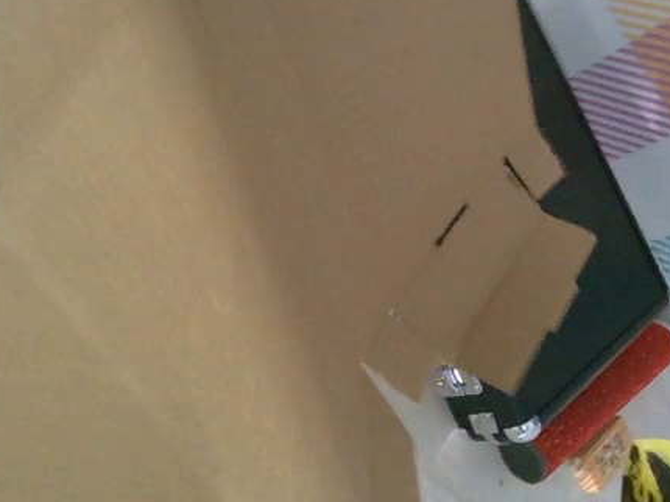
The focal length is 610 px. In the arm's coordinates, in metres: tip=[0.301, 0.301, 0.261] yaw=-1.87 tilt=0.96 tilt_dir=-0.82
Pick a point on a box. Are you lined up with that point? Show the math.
Box: at (359, 212)
Going straight down, the gripper lands at: (109, 466)
Offset right in the image ≈ 0.105 m
Offset up in the image ≈ 0.122 m
Image right, in the arm's axes = (cos(yaw), sin(yaw)) = (cos(-1.87), sin(-1.87)) = (-0.295, -0.956)
Image up, in the arm's axes = (-sin(yaw), cos(yaw)) = (0.956, -0.295)
Move = offset right × image right + offset up × image up = 0.105 × (-0.295, -0.956) + 0.122 × (0.956, -0.295) = (0.086, -0.136) m
Target = tip + move = (0.301, 0.301) + (0.086, -0.136) = (0.387, 0.165) m
Length of the move = √(0.086² + (-0.136)²) = 0.161 m
Lined up (within 0.02 m)? 0.161 ≥ 0.02, so no
